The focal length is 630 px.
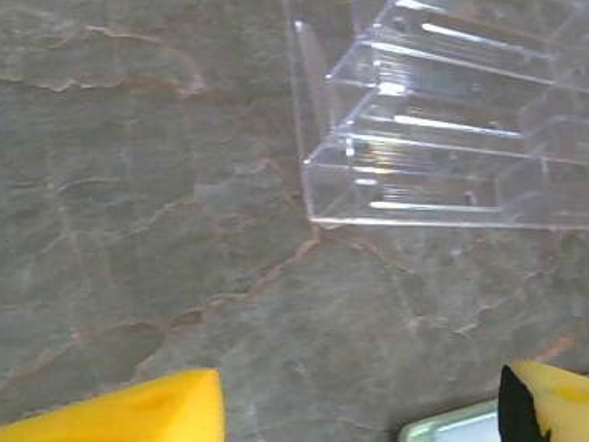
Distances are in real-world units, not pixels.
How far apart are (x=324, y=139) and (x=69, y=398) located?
0.124 m

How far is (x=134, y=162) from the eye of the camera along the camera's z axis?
0.676 ft

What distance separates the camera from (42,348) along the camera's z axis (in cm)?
18.1

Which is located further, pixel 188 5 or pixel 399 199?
pixel 399 199

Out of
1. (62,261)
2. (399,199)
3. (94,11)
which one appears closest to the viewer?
(62,261)

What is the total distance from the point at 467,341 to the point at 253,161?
11.2cm

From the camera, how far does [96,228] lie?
19.6 centimetres

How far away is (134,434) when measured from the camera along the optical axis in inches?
2.95

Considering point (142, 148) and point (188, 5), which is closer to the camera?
point (142, 148)

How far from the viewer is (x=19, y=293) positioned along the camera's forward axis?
0.597 feet

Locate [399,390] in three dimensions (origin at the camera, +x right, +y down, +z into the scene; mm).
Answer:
(38, 61, 230)

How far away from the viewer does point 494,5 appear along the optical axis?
218 millimetres

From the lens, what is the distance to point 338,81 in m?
0.221

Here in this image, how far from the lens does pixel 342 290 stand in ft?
0.755

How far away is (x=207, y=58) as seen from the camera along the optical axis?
22.8 cm

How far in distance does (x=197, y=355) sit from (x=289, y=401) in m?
0.035

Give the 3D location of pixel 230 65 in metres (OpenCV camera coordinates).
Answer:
(-0.024, -0.058, 0.232)

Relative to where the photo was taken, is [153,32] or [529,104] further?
[529,104]

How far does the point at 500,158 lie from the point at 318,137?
0.095 m

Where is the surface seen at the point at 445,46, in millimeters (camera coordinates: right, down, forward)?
(55, -63, 219)

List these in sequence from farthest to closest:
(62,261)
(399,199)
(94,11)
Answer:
(399,199), (94,11), (62,261)

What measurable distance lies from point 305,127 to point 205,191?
0.050 meters

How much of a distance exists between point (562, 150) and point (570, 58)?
0.042 meters
